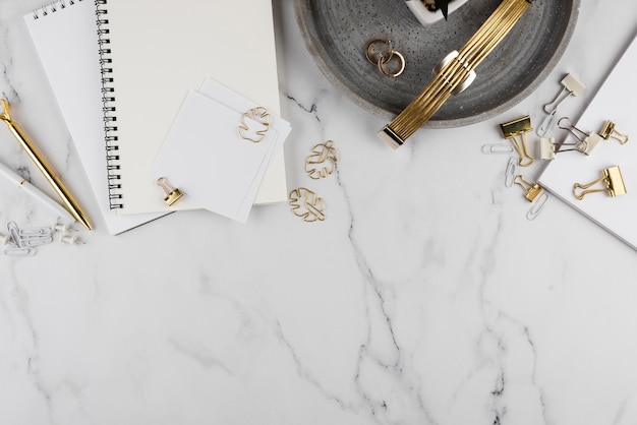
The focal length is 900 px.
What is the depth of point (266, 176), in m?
0.78
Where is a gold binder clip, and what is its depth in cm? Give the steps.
Location: (607, 181)
Edges: (573, 192), (623, 178)
Span in the image = √((623 − 573)² + (192 − 178)²) = 52 px
True span ≈ 4.6 cm
Distance from the camera = focal length × true span / span in the image = 900 × 4.6 / 52 = 79.6 cm
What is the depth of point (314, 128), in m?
0.81
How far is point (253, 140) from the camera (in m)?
0.78
